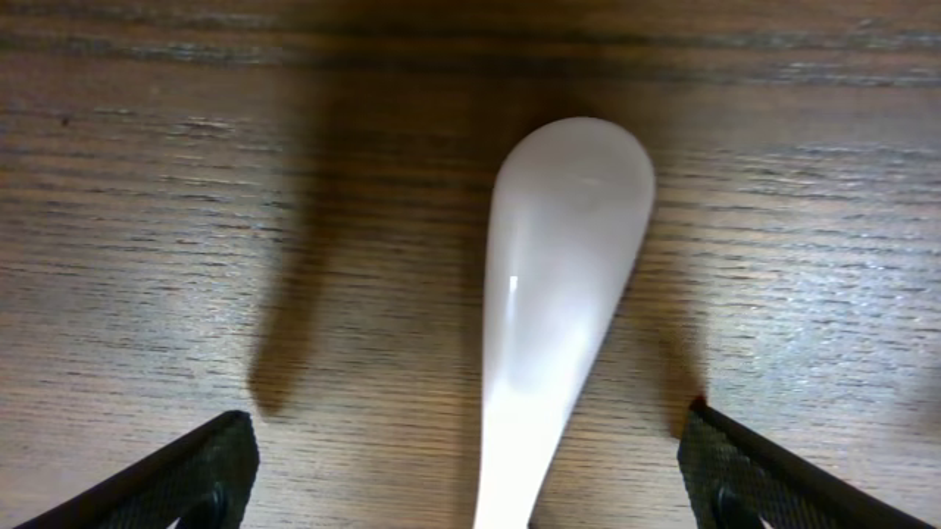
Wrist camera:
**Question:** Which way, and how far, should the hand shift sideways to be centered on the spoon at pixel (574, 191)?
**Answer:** 1.5 centimetres right

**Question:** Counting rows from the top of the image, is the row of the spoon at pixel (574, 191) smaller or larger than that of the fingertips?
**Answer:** smaller

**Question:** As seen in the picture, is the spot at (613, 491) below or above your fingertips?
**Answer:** below

